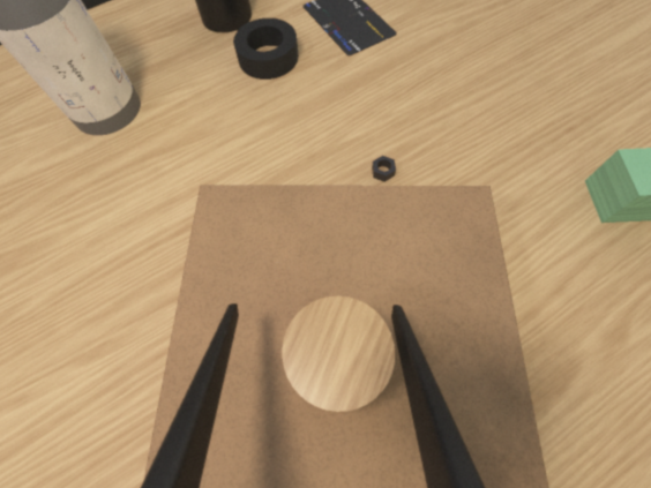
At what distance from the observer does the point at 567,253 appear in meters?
0.248

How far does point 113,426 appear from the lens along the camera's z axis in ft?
0.682

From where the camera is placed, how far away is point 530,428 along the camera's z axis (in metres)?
0.164

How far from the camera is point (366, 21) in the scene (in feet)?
1.150

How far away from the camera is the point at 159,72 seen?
33.0 cm

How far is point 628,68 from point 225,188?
0.348 metres

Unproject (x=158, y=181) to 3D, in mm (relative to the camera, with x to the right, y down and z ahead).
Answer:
(-128, -48, 279)

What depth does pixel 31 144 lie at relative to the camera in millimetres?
298

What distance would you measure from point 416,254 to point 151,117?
249mm

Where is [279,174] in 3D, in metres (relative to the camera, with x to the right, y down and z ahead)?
(-0.035, -0.053, 0.280)

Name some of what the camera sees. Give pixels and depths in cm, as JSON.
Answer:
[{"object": "cube", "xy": [637, 185], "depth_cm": 22.9}, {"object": "box", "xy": [381, 268], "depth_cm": 19.8}, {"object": "cylinder", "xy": [338, 353], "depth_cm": 13.0}, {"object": "bottle", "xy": [54, 44], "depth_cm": 23.1}, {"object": "card", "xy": [349, 21], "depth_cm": 35.1}, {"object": "nut", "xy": [383, 163], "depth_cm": 27.7}]

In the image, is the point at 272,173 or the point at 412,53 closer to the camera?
the point at 272,173

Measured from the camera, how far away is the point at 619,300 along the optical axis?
234mm

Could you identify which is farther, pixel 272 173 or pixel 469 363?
pixel 272 173

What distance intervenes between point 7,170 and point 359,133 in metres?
0.282

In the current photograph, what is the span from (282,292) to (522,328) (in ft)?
0.491

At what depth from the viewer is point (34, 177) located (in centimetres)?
28.4

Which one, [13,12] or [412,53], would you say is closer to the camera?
[13,12]
